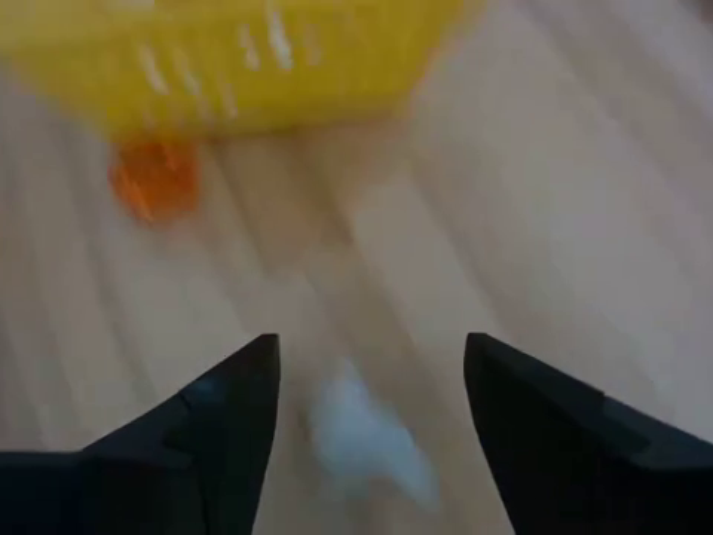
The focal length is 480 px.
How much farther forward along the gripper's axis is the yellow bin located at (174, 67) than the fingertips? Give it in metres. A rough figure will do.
The fingertips would draw level with the yellow bin located at (174, 67) after a forward move of 0.02 m.
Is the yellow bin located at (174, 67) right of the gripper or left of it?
The yellow bin located at (174, 67) lies to the gripper's left.
